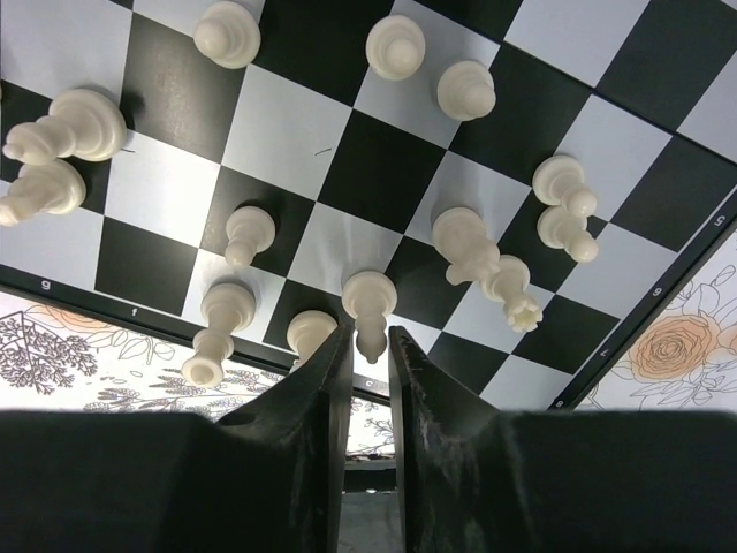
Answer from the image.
Along the camera's viewing axis, the surface at 71,141 is 12 cm out.
The image puts the surface at 442,528 at a depth of 5 cm.
Measured from the camera, the surface at 481,154 is 14 cm away.
